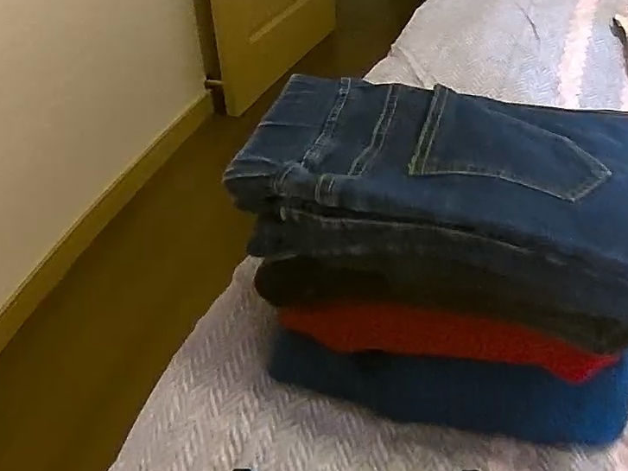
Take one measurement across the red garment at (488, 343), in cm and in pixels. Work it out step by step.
Actual size ≈ 27.4 cm
Edges: (279, 315), (616, 361)
Size in the image = √((616 − 279)² + (361 − 315)²) = 340 px
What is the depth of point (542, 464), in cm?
48.7
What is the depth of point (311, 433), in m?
0.506
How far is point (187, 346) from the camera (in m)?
0.561
